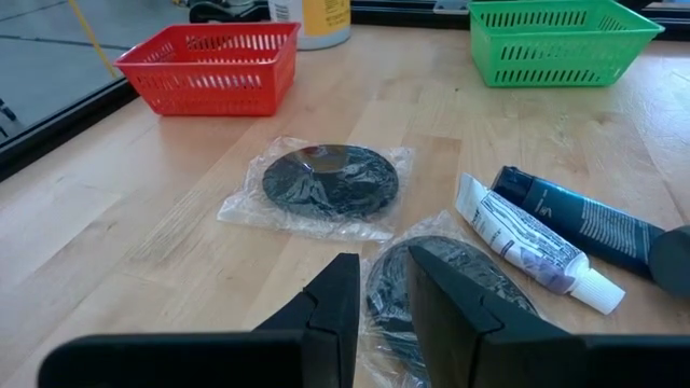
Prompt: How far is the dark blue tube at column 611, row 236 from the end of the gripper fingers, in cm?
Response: Approx. 16.0 centimetres.

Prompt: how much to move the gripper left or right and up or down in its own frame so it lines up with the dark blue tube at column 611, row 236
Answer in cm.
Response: Right 13.6 centimetres and down 3.1 centimetres.

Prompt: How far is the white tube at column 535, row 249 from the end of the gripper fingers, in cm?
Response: Approx. 11.5 centimetres.

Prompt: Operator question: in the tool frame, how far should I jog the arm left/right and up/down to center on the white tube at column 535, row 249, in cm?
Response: Right 8.8 centimetres and down 3.3 centimetres.

